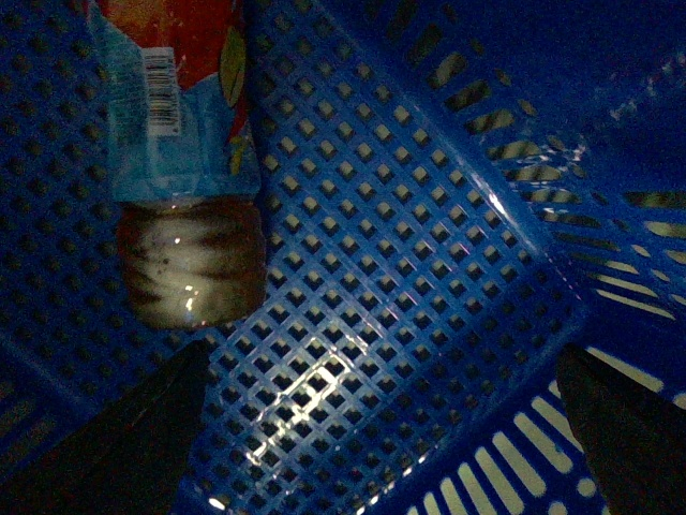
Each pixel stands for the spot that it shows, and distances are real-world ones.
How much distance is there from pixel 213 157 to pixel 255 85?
0.07 metres

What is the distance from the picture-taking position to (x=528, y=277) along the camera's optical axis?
239mm

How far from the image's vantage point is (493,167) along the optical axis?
0.22 metres

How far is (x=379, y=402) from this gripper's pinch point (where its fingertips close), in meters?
0.16

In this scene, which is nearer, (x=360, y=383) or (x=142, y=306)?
(x=142, y=306)

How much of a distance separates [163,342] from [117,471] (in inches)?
6.92

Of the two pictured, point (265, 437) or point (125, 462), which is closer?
point (125, 462)

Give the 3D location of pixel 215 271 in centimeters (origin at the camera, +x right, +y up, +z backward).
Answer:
(-5.0, -0.4, -16.9)

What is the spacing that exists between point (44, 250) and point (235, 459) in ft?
0.51

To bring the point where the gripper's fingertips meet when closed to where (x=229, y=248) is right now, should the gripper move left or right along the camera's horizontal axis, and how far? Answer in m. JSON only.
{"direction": "left", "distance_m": 0.053}

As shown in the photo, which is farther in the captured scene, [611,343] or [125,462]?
[611,343]

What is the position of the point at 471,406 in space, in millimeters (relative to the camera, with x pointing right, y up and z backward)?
(76, -85, -253)

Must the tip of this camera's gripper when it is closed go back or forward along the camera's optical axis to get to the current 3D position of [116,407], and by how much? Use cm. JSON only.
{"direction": "back", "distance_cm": 2.5}

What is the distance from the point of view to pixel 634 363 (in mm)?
211

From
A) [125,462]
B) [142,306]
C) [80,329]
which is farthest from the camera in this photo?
[80,329]

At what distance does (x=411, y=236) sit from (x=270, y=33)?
122 millimetres

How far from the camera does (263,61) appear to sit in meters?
0.21

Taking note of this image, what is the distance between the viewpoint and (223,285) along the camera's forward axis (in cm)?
17.2

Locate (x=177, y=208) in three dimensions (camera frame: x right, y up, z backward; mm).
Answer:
(-63, 21, -162)

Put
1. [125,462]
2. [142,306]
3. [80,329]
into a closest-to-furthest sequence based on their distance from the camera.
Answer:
[125,462], [142,306], [80,329]

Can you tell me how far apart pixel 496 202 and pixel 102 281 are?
0.21 meters

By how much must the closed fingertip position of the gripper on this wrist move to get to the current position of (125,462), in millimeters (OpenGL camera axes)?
(-43, -10, 31)

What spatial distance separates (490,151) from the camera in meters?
0.21

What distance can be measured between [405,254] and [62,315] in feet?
0.61

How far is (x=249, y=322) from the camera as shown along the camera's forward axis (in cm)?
23.5

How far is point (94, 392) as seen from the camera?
23.2 centimetres

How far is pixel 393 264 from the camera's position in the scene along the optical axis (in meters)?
0.23
